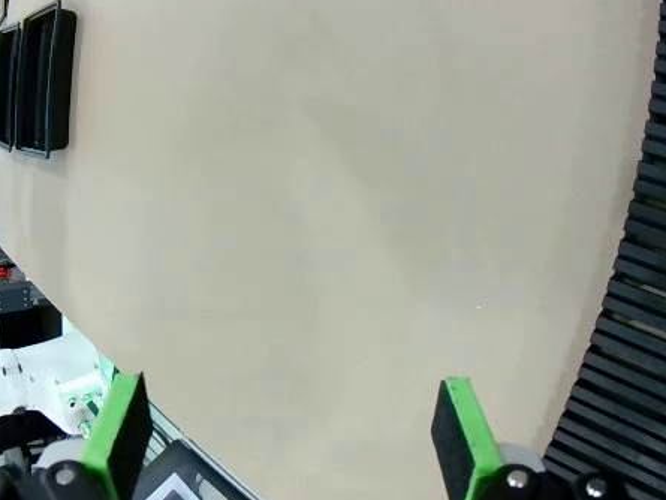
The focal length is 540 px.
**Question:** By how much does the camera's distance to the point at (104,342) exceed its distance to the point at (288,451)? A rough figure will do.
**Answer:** 7in

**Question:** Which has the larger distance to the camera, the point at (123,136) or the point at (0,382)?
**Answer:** the point at (0,382)

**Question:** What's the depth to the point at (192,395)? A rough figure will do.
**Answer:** 18in

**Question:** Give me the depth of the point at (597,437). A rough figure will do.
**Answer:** 8in

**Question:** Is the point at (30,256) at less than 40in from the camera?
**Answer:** yes

